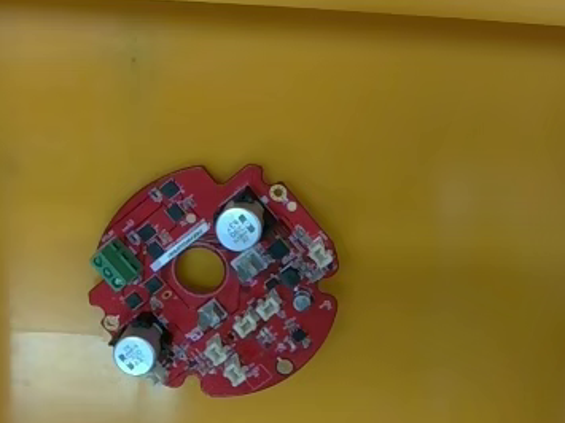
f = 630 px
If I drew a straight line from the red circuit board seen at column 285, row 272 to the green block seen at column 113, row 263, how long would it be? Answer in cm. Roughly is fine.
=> It comes to 6 cm.
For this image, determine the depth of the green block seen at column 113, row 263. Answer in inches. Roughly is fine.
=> Maybe 9 in.
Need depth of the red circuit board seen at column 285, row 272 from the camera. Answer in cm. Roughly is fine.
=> About 23 cm.
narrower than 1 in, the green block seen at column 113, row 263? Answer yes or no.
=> Yes
